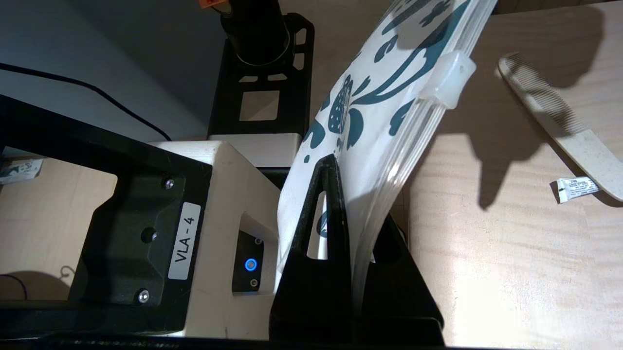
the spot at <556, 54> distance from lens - 29.5 cm
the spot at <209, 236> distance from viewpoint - 18.1 cm
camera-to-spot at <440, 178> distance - 28.4 cm
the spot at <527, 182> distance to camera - 26.3 cm
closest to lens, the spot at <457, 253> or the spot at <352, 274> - the spot at <352, 274>
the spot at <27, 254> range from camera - 129.1 cm
